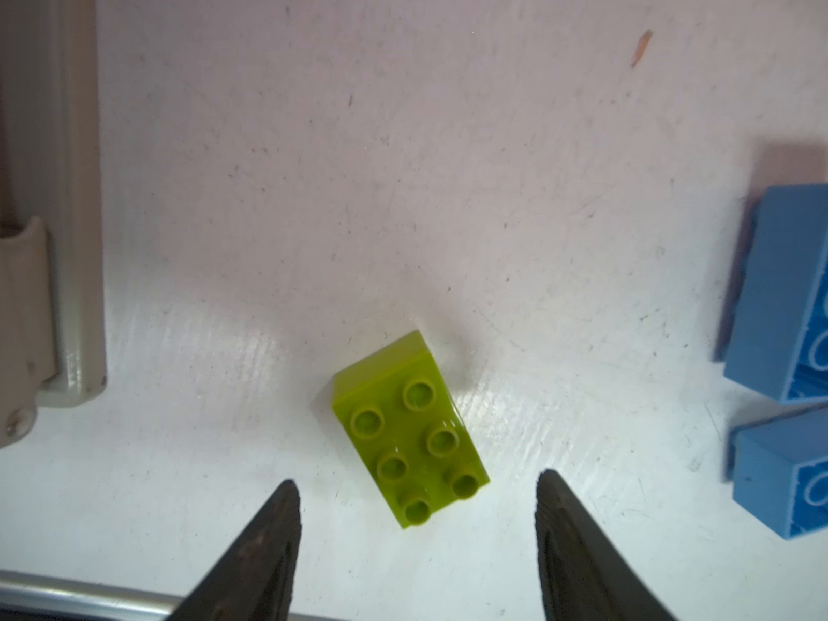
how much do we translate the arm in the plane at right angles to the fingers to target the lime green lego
0.4cm right, 1.2cm up

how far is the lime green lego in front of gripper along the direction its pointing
1.3cm

